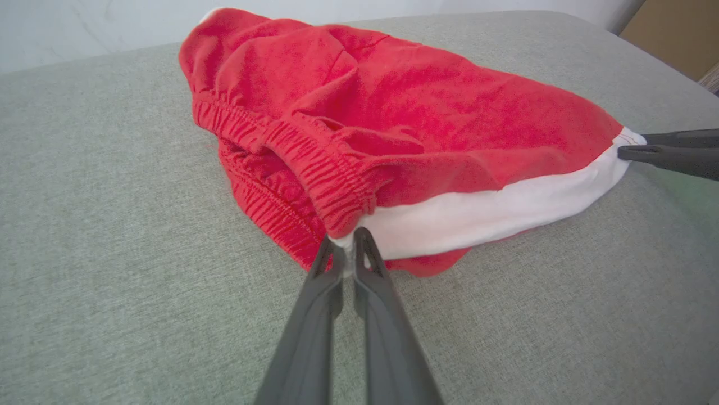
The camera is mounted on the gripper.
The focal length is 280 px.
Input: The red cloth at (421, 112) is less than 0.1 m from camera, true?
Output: No.
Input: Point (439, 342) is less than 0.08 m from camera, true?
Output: No.
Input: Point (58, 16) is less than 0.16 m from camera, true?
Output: No.
